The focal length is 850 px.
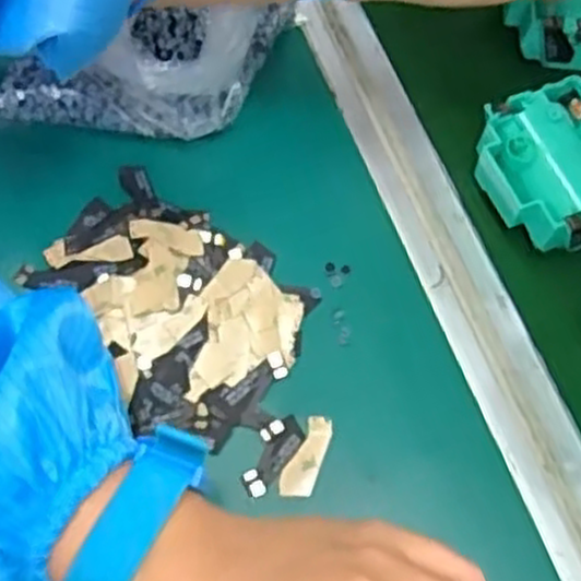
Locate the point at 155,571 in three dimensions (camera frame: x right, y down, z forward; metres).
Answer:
(-0.045, 0.092, 0.285)

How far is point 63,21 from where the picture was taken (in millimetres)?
306

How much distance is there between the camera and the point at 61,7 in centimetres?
30.3

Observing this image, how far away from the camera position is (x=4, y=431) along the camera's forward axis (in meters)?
0.285

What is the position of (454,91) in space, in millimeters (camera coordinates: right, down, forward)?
(93, -114, 484)

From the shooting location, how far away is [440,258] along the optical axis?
41.6 centimetres

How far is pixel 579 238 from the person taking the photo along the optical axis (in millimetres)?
402

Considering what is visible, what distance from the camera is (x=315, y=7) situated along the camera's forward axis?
469 millimetres

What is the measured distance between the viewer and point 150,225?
15.87 inches

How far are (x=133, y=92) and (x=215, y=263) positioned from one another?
0.097 meters

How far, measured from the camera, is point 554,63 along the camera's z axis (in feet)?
1.519

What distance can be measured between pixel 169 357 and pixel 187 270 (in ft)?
0.139

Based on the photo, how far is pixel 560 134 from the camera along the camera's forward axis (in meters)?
0.411

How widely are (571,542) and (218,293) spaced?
18.3 cm

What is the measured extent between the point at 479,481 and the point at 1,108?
29.3 centimetres

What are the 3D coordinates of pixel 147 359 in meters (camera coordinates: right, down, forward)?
(-0.063, 0.030, 0.377)
